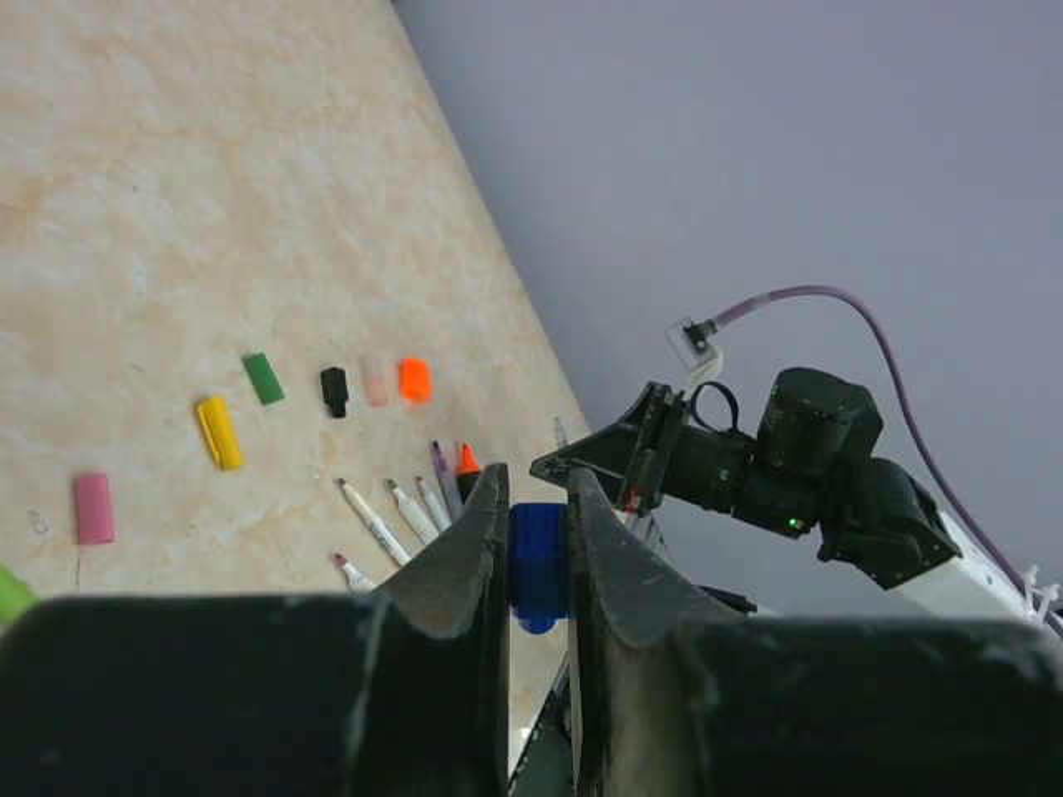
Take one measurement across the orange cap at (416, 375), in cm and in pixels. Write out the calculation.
Actual span ~ 3.5 cm
Opposite edges: (416, 359), (416, 402)
Span in the image = 402 - 359 = 43 px
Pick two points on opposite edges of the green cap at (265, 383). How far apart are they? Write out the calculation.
Actual span ~ 3.1 cm
Opposite edges: (252, 356), (275, 402)
Span in the image = sqrt((275 - 252)**2 + (402 - 356)**2) = 51 px
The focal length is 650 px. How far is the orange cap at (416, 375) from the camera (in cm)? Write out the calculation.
Distance = focal length * actual span / span in the image = 650 * 3.5 / 43 = 52.9 cm
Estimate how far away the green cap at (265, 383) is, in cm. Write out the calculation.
Distance = focal length * actual span / span in the image = 650 * 3.1 / 51 = 39.5 cm
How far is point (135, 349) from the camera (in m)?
0.332
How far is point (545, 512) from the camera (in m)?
0.129
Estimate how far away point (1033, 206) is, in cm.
66.3
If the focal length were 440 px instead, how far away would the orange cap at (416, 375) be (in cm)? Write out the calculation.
Distance = focal length * actual span / span in the image = 440 * 3.5 / 43 = 35.8 cm
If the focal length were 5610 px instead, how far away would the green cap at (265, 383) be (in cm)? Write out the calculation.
Distance = focal length * actual span / span in the image = 5610 * 3.1 / 51 = 341.0 cm
